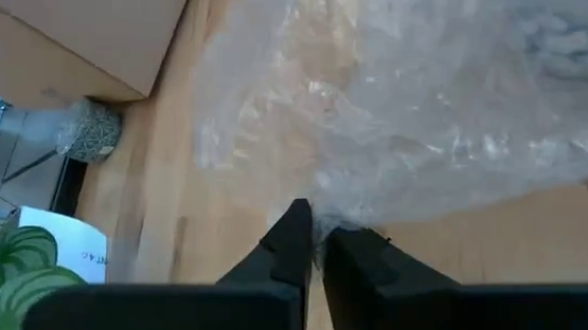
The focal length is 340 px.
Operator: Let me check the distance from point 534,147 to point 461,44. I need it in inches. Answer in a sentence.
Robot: From point 534,147 to point 461,44 it is 2.0 inches.
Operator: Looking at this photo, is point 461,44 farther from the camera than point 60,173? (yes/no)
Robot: No.
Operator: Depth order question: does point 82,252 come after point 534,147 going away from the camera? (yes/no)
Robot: Yes.
